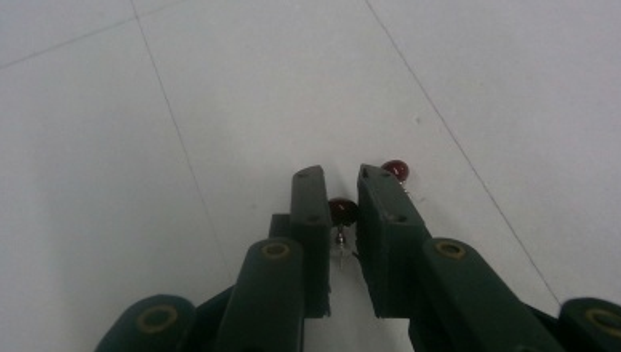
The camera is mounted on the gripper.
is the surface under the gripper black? no, it's a pale whitish grey
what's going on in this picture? a dark gripper is over a pale surface with thin lines on it, with a small dark red bead-like thing with a shiny metal end between its jaws and a similar one just beside them.
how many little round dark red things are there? two
Tell me if the thin metal pin @ (340, 213) is beyond 20 centimetres from the camera. No
Work out how far the point at (346, 133) is from the camera's viewpoint. I need it in centimeters. ~12.7 centimetres
